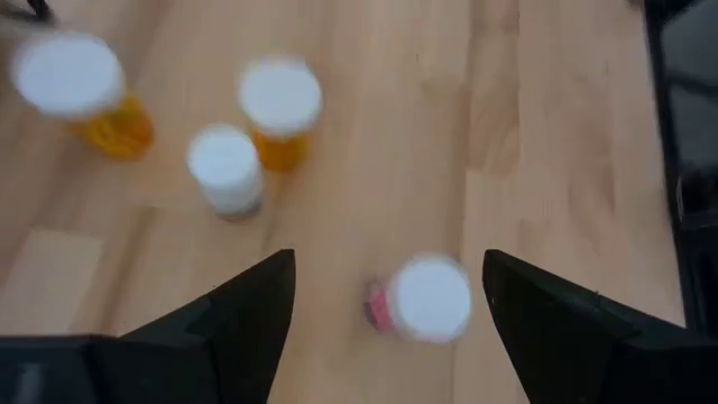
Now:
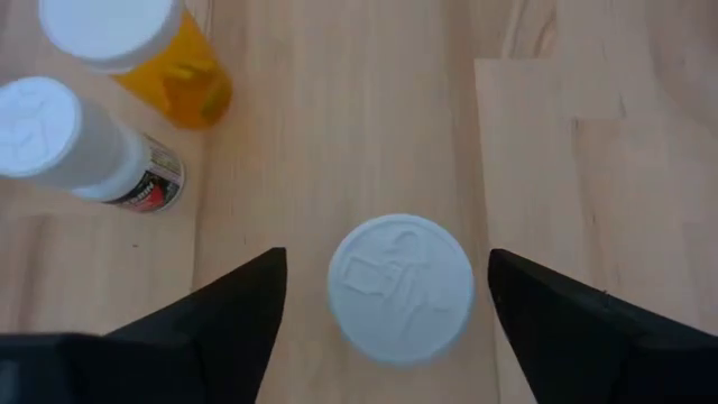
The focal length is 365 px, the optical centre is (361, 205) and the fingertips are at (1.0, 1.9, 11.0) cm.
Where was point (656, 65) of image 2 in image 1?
[570, 198]
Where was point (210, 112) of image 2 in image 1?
[290, 164]
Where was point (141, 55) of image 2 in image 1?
[289, 130]
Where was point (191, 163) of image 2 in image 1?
[270, 193]
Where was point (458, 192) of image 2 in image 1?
[444, 251]
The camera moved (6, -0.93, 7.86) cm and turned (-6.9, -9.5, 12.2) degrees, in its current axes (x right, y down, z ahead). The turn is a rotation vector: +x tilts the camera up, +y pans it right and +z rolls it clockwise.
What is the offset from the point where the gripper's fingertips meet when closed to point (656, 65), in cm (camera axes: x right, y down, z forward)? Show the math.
Match in image 1: (570, 198)
Lens distortion: small
Without the rotation = (570, 198) rotated by (6.9, 9.5, -12.2) degrees = (652, 93)
Shift in y = 93 - 65 = 28 px
Pixels from centre = 93 - 205 = -112 px
Depth = (focal length * move down - pixels from centre * move ahead) / shift = (365 * (-0.93) - (-112) * 7.86) / 28 = (-339.45 - (-880.32)) / 28 = 540.87 / 28 = 19.3 cm
Right of the camera: about 15.9 cm
Down from the camera: about -7.5 cm
Offset = (right, down, depth) - fingertips = (15.9, -7.5, 19.3) - (1.0, 1.9, 11.0) = (14.9, -9.4, 8.3) cm
Would closing now pinch that exact spot? no
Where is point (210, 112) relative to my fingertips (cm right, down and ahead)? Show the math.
Match in image 1: (290, 164)
Lens distortion: small
Without the rotation = (290, 164) rotated by (6.9, 9.5, -12.2) degrees = (339, 130)
Shift in x = 339 - 210 = 129 px
Pixels from centre = 339 - 361 = -22 px
Depth = (focal length * move right - pixels from centre * move ahead) / shift = (365 * 6 - (-22) * 7.86) / 129 = (2190 - (-172.92)) / 129 = 2362.92 / 129 = 18.3 cm
Right of the camera = (x - centre x) * depth / focal length = (210 - 361) * 18.3 / 365 = -7.6 cm
Down from the camera = (y - centre y) * depth / focal length = (112 - 205) * 18.3 / 365 = -4.7 cm
Offset = (right, down, depth) - fingertips = (-7.6, -4.7, 18.3) - (1.0, 1.9, 11.0) = (-8.6, -6.6, 7.3) cm
Would closing now pinch that exact spot? no
